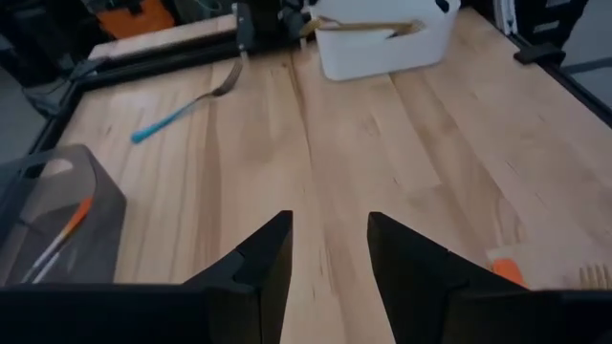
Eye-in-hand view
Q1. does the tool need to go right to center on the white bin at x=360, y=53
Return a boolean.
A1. True

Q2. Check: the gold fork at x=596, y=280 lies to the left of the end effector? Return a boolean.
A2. False

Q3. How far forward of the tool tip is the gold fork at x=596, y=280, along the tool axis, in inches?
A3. Approximately 4.0 in.

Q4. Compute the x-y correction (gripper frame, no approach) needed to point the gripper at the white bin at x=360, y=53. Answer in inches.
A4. 2.4 in to the right and 2.6 in up.

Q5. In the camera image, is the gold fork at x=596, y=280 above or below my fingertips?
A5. Below.

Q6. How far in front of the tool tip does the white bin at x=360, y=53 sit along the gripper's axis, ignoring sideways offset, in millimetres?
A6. Approximately 367 mm.

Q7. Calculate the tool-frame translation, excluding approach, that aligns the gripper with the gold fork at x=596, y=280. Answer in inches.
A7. 8.5 in to the right and 4.1 in down.

